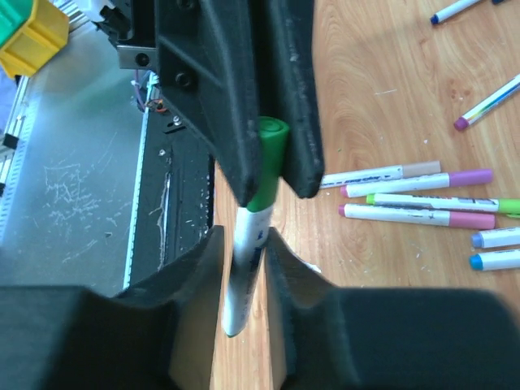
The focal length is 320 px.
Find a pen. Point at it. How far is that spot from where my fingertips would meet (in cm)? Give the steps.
Where the fingertips would meet: at (243, 234), depth ≈ 14.9 cm
Pen: at (253, 217), depth ≈ 11.1 cm
Ahead = object depth − fingertip depth = 11.1 − 14.9 = -3.8 cm
Right of the fingertips ≈ 0.5 cm
Down from the fingertips ≈ -1.1 cm
Distance = √(ahead² + right² + down²) = √((-3.8)² + 0.5² + (-1.1)²) = 4.0 cm
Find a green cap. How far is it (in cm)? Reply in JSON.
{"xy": [273, 133], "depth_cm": 9.0}
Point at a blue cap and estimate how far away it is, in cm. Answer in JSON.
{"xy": [475, 262], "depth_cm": 23.9}
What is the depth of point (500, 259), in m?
0.23
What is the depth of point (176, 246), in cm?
38.9
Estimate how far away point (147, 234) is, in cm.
41.5
